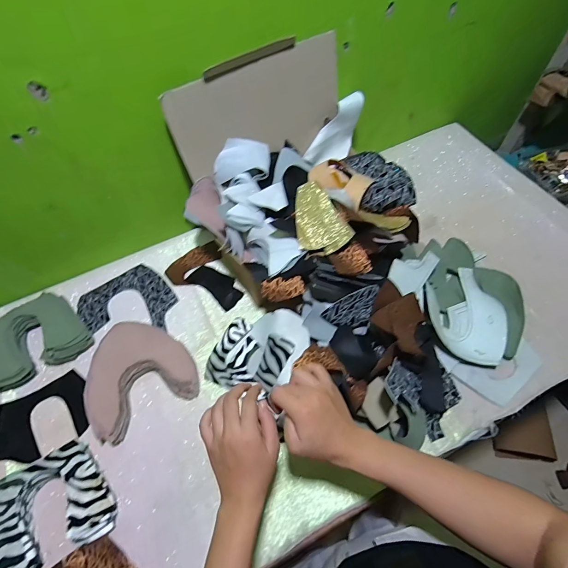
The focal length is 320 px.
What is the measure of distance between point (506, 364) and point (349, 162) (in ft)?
1.463

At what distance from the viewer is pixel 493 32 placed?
706 mm

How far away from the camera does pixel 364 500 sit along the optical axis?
1.489 ft

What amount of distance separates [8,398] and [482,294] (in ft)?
2.762

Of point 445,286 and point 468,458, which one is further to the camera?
point 468,458

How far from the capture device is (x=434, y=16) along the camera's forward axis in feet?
1.966

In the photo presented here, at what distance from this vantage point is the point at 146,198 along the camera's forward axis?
0.616m

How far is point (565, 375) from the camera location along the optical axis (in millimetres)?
526

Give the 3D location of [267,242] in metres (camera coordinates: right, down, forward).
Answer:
(-0.028, -0.071, 0.547)

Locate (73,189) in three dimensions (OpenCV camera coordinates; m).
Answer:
(-0.352, -0.158, 0.543)

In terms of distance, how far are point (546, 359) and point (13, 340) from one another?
3.005 feet

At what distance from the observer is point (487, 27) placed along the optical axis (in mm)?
690

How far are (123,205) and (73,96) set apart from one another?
199mm

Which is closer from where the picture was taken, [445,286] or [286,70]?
[286,70]

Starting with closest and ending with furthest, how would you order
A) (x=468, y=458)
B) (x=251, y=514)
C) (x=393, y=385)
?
(x=251, y=514) → (x=393, y=385) → (x=468, y=458)

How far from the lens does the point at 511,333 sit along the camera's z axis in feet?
1.784

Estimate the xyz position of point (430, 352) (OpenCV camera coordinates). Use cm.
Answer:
(24.1, 11.3, 53.2)

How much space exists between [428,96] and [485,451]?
110.8cm

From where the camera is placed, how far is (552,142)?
3.427 feet

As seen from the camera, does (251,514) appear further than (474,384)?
No

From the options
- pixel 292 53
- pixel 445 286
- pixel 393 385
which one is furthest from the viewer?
pixel 445 286

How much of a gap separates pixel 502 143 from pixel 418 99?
41.3cm

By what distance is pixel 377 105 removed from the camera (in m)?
0.696
